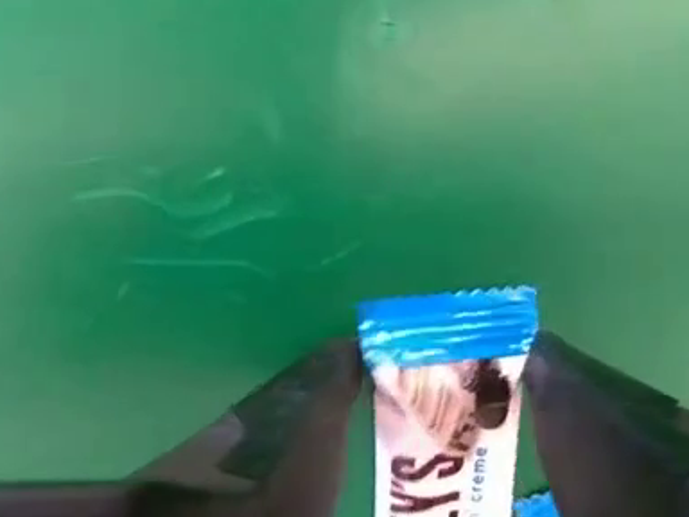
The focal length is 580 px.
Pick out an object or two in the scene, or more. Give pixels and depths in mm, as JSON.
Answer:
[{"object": "slim white-and-blue candy packet", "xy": [440, 438], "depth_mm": 93}]

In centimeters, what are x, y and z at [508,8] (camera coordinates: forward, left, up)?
(8.8, -2.5, 3.8)

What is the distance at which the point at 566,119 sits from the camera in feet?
0.309

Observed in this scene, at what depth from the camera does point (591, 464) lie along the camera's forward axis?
7.6 centimetres

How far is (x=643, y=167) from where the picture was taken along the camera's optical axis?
0.323 ft

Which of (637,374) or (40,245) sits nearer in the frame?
(40,245)

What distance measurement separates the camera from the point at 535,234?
10.0 centimetres

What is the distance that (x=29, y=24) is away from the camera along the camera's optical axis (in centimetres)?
8.3

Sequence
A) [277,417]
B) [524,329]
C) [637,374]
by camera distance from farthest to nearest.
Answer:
1. [637,374]
2. [524,329]
3. [277,417]

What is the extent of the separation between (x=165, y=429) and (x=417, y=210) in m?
0.059

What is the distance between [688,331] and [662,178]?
0.033 meters

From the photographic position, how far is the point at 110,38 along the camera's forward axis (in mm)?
84

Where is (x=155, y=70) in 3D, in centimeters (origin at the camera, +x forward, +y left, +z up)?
(8.6, 2.7, 2.7)

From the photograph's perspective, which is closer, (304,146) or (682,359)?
(304,146)

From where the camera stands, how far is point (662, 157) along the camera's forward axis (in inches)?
3.86

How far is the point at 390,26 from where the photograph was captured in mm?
87

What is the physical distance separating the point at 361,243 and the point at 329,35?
1.30 inches

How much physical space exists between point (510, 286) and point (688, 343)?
0.136 ft
